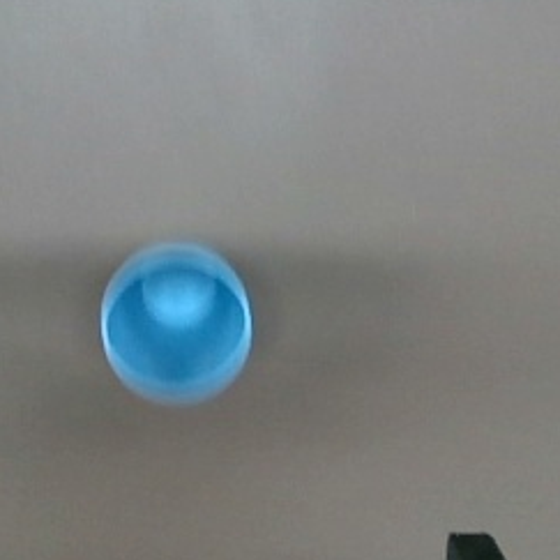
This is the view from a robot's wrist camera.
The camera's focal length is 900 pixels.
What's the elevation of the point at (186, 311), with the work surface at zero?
Its height is 2.3 centimetres.
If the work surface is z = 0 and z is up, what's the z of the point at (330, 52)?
Its height is 0.0 centimetres.
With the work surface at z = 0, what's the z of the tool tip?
I'd estimate 40.1 centimetres.
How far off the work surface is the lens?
It's 55.3 centimetres up.
